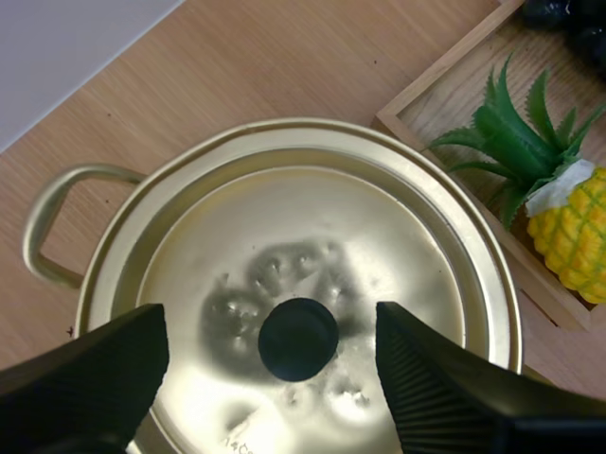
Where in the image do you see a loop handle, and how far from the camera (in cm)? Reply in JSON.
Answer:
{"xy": [46, 218], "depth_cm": 13.6}

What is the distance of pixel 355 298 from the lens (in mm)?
141

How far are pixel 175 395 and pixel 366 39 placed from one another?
22.7 cm

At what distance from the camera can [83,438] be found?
0.243ft

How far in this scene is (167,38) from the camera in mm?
238

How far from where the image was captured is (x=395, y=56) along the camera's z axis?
9.22 inches

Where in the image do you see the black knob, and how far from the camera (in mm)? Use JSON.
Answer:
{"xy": [299, 338], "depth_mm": 118}

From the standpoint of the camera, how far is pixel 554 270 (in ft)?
0.60

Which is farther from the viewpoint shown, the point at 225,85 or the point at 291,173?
the point at 225,85

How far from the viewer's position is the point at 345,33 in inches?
9.32

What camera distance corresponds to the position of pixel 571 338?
21.1cm

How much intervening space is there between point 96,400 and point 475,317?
0.13 m

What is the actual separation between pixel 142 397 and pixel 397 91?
0.21 metres

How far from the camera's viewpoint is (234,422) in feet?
0.46

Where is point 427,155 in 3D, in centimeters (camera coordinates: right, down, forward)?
(6.6, -3.9, 20.5)

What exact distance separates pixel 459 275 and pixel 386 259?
30mm

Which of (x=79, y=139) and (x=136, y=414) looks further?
(x=79, y=139)

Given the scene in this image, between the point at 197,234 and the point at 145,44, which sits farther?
the point at 145,44

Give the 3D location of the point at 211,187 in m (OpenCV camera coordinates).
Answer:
(-0.041, -0.015, 0.152)
